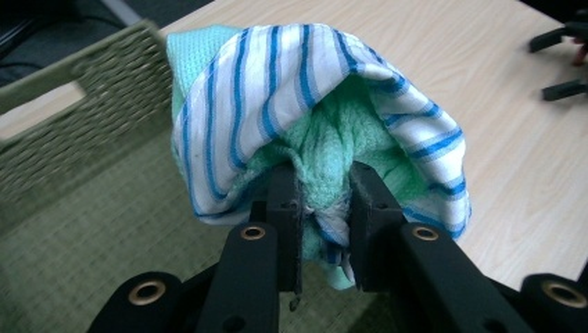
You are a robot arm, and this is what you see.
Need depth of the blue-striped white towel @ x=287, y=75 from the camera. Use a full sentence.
The estimated depth of the blue-striped white towel @ x=287, y=75 from the camera is 90 mm.
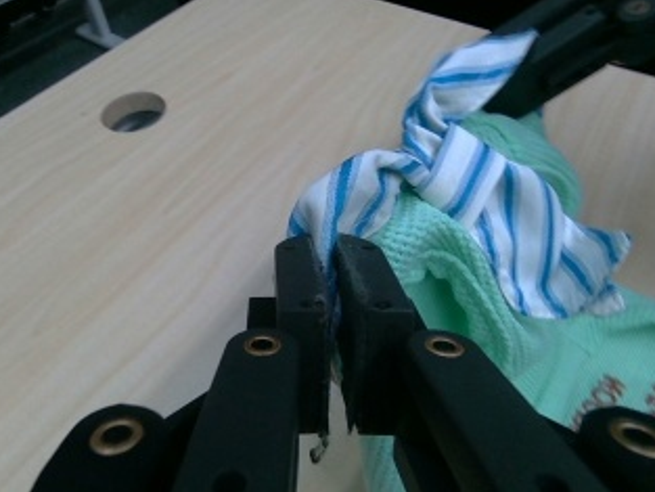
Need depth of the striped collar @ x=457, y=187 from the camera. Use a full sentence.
The estimated depth of the striped collar @ x=457, y=187 from the camera is 123 mm.
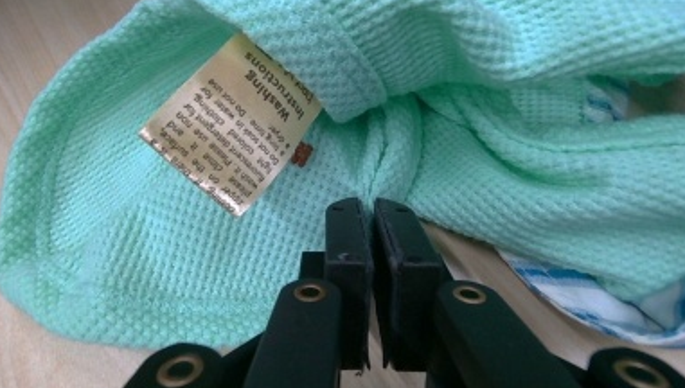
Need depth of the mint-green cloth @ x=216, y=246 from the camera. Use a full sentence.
The estimated depth of the mint-green cloth @ x=216, y=246 from the camera is 99 mm.
